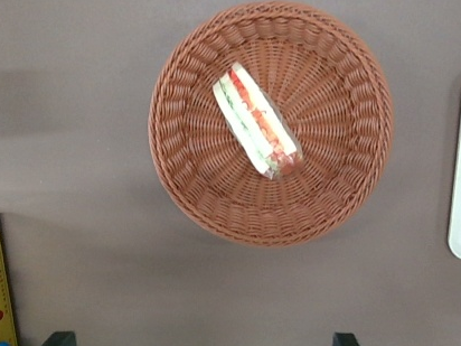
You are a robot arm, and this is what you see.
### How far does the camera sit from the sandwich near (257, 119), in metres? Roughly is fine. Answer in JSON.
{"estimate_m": 0.48}

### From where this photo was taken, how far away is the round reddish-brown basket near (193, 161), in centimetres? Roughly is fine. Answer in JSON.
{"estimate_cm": 58}

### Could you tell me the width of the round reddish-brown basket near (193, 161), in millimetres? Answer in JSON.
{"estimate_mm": 290}

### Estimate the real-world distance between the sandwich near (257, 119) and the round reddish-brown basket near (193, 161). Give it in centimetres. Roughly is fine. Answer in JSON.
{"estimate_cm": 13}

